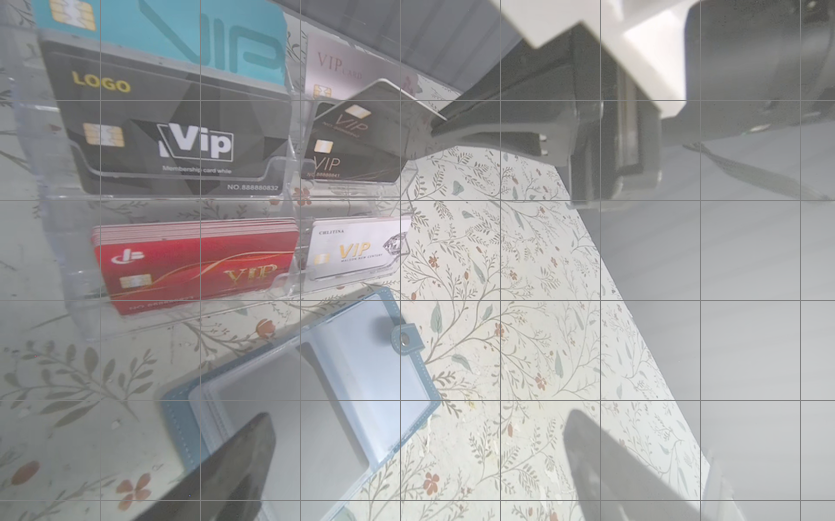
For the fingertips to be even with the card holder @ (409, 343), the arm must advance 117 mm.
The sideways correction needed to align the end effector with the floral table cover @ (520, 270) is 148 mm right.
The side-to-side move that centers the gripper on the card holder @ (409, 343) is 4 mm left.
